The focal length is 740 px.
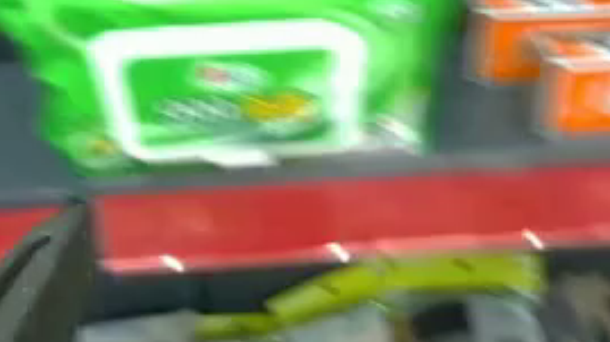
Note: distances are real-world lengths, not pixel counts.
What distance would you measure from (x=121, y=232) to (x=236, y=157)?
7.2 centimetres

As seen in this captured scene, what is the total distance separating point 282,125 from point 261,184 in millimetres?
34

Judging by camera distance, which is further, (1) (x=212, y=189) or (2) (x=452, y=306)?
(2) (x=452, y=306)

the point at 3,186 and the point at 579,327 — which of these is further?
the point at 579,327

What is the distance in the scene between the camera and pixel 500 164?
38.1cm

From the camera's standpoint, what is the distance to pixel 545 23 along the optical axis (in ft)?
1.39

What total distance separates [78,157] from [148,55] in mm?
79

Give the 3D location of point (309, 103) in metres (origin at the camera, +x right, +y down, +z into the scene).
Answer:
(0.002, -0.031, 0.356)

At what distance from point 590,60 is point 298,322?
481 mm

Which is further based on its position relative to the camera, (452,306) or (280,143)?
(452,306)

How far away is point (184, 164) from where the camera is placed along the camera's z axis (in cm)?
38.7

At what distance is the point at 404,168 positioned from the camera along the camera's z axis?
14.98 inches

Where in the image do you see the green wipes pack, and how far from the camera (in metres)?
(221,44), 0.335 metres

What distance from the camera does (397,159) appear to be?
383 millimetres

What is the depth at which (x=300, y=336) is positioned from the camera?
76.8 cm

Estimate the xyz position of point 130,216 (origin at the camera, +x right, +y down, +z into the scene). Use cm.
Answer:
(-9.0, 2.4, 38.6)

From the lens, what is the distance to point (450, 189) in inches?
14.95

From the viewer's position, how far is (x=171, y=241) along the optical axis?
1.273 ft
